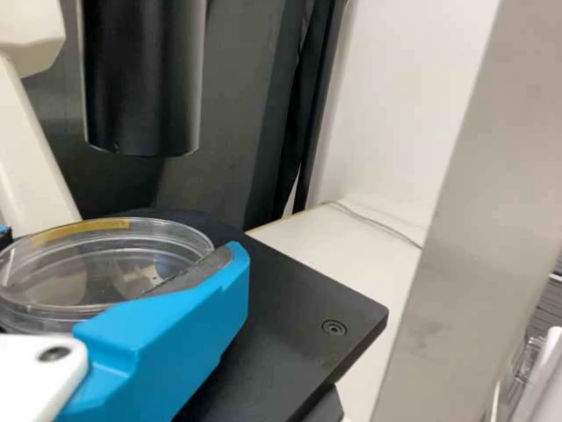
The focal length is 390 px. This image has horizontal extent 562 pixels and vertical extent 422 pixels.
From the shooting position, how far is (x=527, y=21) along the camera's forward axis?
0.069m

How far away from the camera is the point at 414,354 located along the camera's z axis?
99mm

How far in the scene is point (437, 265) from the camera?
89mm

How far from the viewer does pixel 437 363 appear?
0.313 feet

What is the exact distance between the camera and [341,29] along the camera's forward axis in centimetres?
76.9

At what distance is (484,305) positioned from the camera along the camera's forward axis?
85 millimetres

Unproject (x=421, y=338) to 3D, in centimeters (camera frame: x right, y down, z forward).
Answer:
(3.4, 3.1, 9.6)

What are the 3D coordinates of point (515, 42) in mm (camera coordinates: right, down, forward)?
(42, -30, 70)

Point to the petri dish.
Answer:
(79,272)

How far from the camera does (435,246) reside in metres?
0.089

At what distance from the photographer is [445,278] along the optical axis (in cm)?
8.9
